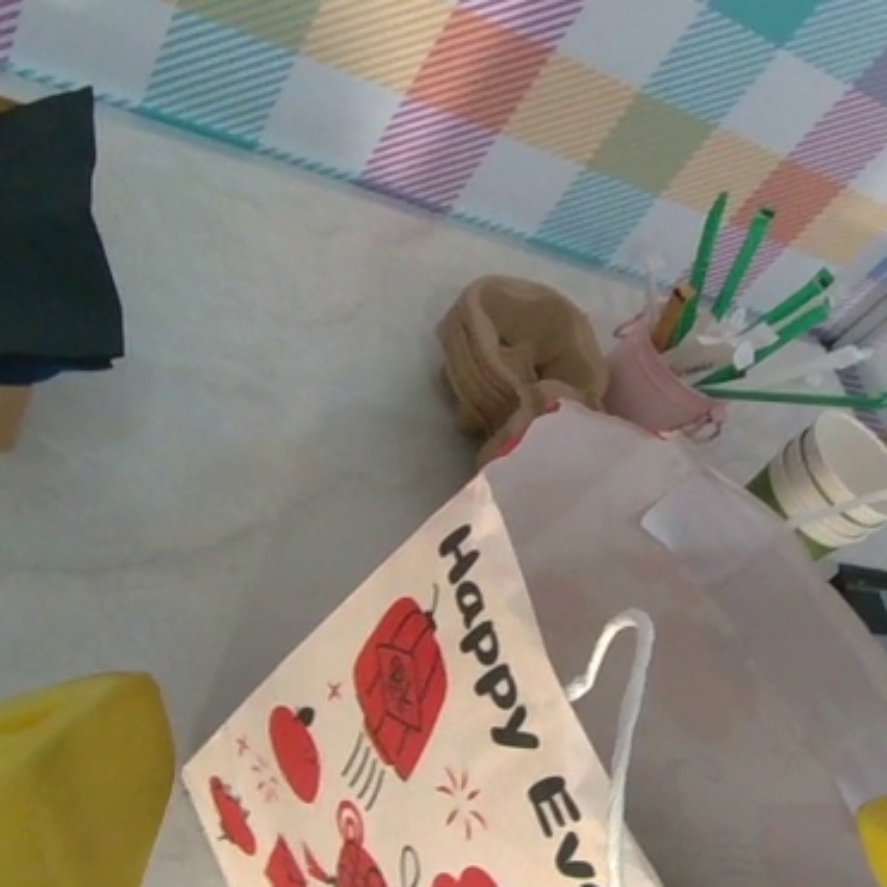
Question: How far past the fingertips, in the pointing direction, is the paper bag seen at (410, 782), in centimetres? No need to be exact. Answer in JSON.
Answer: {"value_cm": 14}

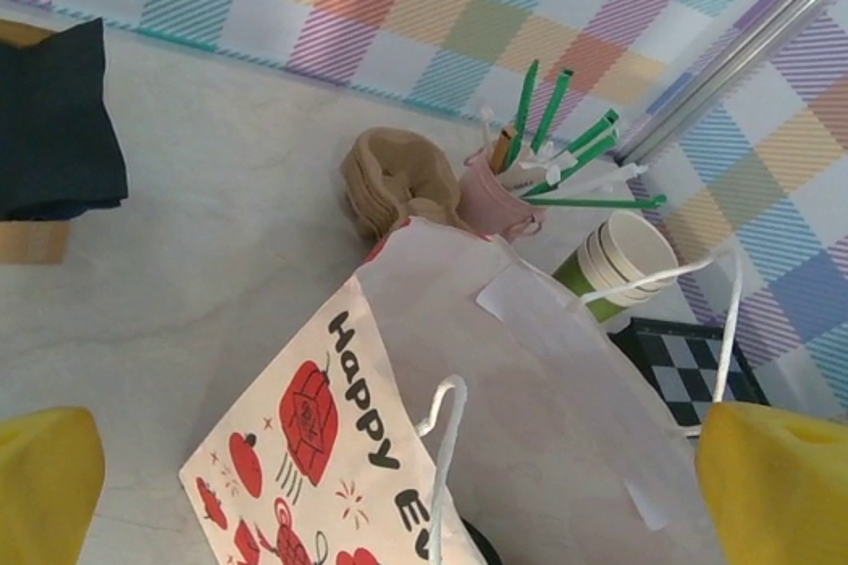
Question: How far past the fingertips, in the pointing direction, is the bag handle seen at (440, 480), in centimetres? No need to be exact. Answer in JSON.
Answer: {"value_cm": 9}

